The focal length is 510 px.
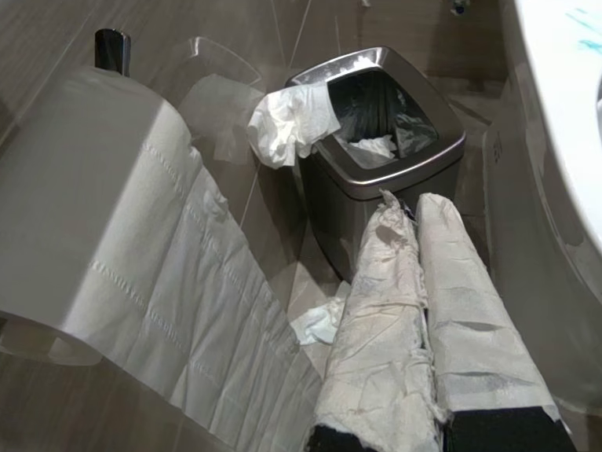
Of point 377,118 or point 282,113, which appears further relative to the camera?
point 377,118

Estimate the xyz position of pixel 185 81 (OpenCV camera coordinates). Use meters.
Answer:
(-0.093, -0.118, 0.426)

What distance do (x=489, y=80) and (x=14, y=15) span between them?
0.990 m

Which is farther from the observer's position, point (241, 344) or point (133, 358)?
point (241, 344)

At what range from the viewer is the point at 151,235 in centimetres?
21.4

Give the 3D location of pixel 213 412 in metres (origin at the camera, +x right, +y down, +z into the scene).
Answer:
(-0.049, 0.104, 0.284)

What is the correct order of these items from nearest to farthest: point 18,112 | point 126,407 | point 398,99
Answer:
point 18,112 → point 126,407 → point 398,99

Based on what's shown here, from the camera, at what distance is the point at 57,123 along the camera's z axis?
0.655 ft

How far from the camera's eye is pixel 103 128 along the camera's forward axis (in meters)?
0.202

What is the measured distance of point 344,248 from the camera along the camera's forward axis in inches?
28.14

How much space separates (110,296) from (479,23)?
96.8 cm

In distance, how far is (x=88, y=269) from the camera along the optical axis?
18.4 cm

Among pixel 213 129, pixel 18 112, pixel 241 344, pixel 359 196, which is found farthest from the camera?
pixel 359 196

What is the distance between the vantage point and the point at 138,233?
20.6 centimetres

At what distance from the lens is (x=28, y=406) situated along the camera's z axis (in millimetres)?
294

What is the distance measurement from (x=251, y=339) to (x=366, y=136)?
0.532 metres

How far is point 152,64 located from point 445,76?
2.796 ft

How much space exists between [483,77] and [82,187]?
1.029 meters

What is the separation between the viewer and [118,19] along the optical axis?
1.082 feet

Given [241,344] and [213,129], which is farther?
[213,129]

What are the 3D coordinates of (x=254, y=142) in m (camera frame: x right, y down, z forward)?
(-0.053, -0.097, 0.599)

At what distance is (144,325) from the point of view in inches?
8.45
